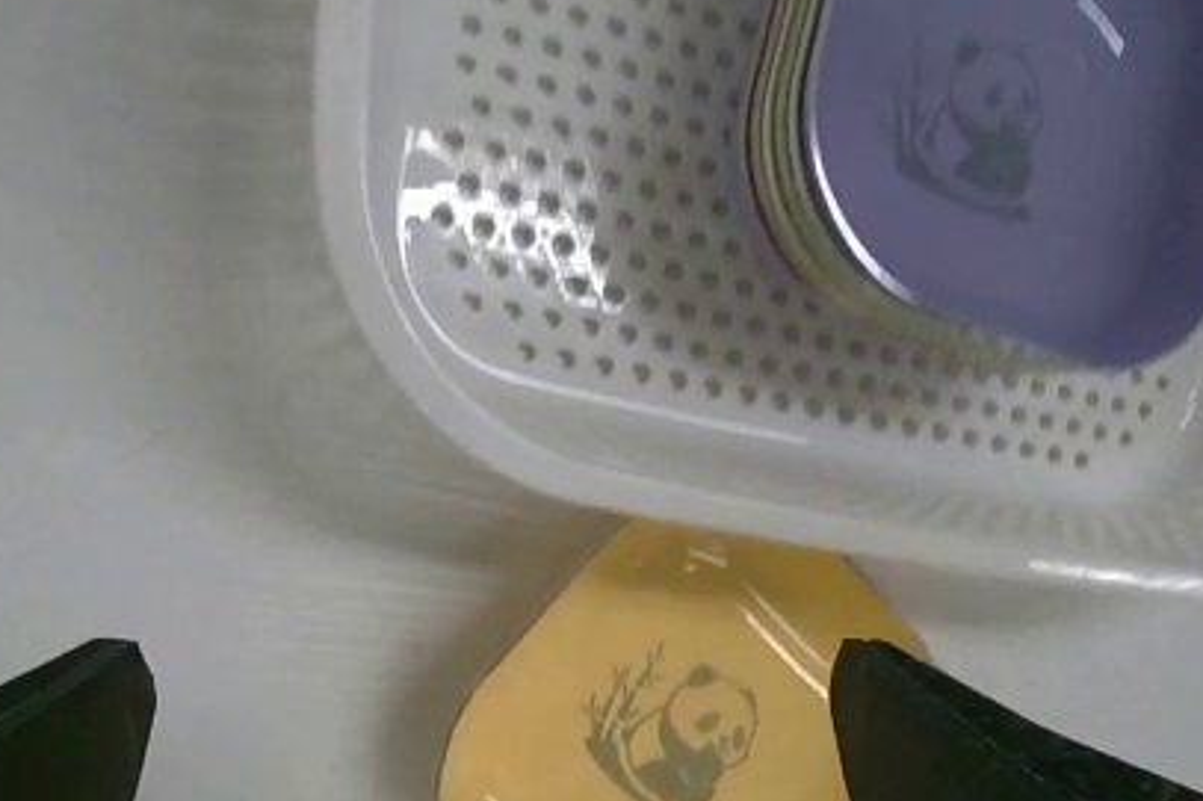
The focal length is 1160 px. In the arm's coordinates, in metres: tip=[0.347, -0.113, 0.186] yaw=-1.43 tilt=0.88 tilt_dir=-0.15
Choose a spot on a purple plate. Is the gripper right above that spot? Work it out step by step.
Purple plate: at (1027, 78)
Spot straight below the gripper: (305, 563)
Error right in the image ≈ 0.204 m
Error up in the image ≈ 0.137 m
Image right, in the arm's axes = (cos(yaw), sin(yaw)) = (cos(-1.43), sin(-1.43)) = (0.140, -0.990)
Image up, in the arm's axes = (-sin(yaw), cos(yaw)) = (0.990, 0.140)
Move = error right × image right + error up × image up = 0.204 × (0.140, -0.990) + 0.137 × (0.990, 0.140) = (0.164, -0.183) m
Goal = tip + move = (0.347, -0.113) + (0.164, -0.183) = (0.511, -0.296) m
Length of the move = √(0.164² + (-0.183)²) = 0.246 m
Lined up (within 0.02 m)? 0.246 ≥ 0.02, so no
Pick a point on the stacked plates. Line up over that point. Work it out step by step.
Stacked plates: at (784, 122)
Spot straight below the gripper: (305, 563)
Error right in the image ≈ 0.114 m
Error up in the image ≈ 0.111 m
Image right, in the arm's axes = (cos(yaw), sin(yaw)) = (cos(-1.43), sin(-1.43)) = (0.140, -0.990)
Image up, in the arm's axes = (-sin(yaw), cos(yaw)) = (0.990, 0.140)
Move = error right × image right + error up × image up = 0.114 × (0.140, -0.990) + 0.111 × (0.990, 0.140) = (0.126, -0.097) m
Goal = tip + move = (0.347, -0.113) + (0.126, -0.097) = (0.473, -0.210) m
Length of the move = √(0.126² + (-0.097)²) = 0.159 m
Lined up already (within 0.02 m)? 0.159 ≥ 0.02, so no
